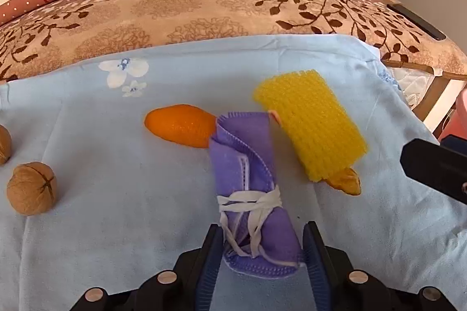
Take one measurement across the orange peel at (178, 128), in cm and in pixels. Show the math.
Real size: about 2.7 cm
Endpoints: (174, 143), (185, 104)
Size in pixels = sqrt((185 - 174)^2 + (143 - 104)^2) = 41 px
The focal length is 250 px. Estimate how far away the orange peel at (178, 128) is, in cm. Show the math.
Depth = focal length * real size / size in pixels = 250 * 2.7 / 41 = 16.5 cm
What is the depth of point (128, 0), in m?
0.294
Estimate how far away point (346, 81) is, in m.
0.246
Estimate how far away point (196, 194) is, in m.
0.147
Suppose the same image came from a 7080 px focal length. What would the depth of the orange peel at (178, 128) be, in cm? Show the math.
Depth = focal length * real size / size in pixels = 7080 * 2.7 / 41 = 466.2 cm
